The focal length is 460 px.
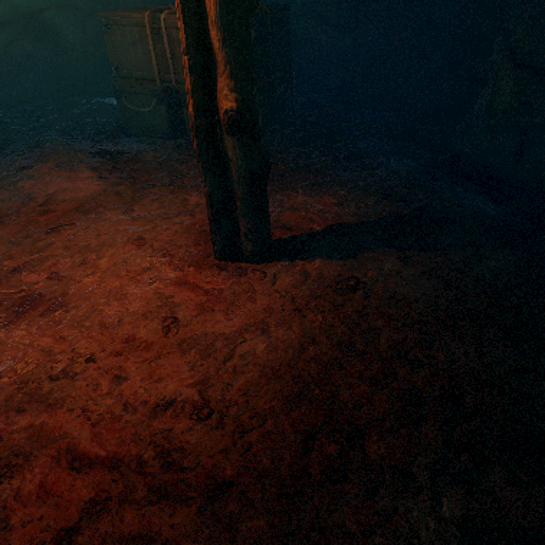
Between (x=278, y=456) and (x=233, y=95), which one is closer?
(x=278, y=456)

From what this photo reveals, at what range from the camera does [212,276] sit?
4.02m

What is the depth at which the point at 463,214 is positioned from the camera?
15.5ft

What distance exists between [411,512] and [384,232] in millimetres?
2872

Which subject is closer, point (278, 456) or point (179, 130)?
point (278, 456)

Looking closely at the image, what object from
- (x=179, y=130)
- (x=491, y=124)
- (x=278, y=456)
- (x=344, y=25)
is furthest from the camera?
(x=344, y=25)

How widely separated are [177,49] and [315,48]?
393 cm

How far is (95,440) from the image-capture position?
9.02 ft

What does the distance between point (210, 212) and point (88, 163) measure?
124 inches

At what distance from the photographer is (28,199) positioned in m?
5.60

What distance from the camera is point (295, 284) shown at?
3931 millimetres

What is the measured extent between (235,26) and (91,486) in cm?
300

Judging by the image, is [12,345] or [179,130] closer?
[12,345]

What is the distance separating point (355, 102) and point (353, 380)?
281 inches

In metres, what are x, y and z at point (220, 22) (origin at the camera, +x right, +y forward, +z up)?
(-0.33, 3.19, 1.69)

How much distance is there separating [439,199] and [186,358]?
3.39 m

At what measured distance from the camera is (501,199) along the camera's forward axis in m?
5.18

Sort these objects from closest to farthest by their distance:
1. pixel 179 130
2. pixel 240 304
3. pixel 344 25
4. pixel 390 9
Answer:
pixel 240 304 → pixel 179 130 → pixel 390 9 → pixel 344 25

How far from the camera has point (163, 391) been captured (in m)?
3.03

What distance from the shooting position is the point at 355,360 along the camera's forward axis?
315 centimetres

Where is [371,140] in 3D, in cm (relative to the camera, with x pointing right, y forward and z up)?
(153, 687, 200)

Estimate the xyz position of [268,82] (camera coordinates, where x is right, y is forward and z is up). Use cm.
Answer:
(-3, 705, 287)

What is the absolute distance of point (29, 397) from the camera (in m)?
3.07
